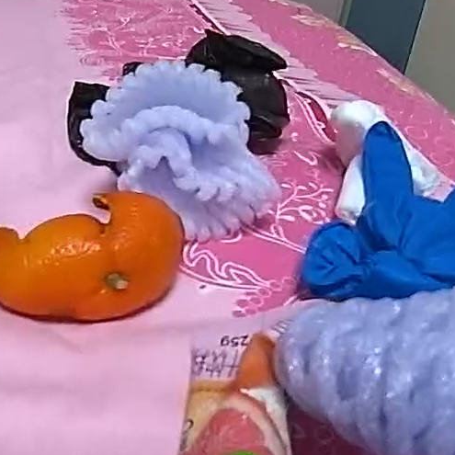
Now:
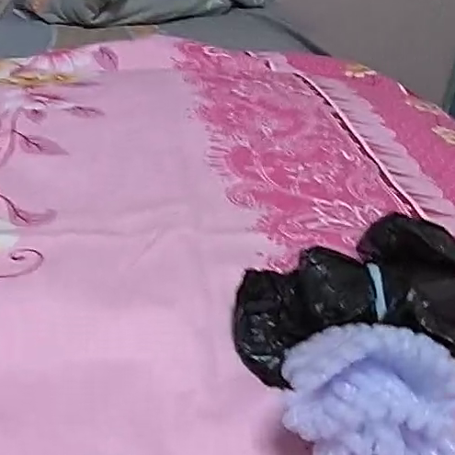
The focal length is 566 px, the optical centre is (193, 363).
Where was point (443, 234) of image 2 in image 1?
[258, 46]
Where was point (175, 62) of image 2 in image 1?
out of view
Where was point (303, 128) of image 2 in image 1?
[159, 14]
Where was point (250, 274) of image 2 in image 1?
[79, 85]
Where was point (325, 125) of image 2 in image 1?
[181, 12]
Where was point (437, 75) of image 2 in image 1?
out of view
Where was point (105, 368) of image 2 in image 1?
out of view
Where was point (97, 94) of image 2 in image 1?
out of view
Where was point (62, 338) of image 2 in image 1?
out of view
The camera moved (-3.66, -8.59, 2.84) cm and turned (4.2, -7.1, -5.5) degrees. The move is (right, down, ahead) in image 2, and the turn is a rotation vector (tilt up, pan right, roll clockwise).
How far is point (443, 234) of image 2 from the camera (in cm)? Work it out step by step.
Match in image 1: (258, 46)
Lens distortion: too large to triangulate
Depth: about 25.0 cm
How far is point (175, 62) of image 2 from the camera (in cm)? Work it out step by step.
Match in image 1: out of view, so can't triangulate
Depth: about 58.3 cm
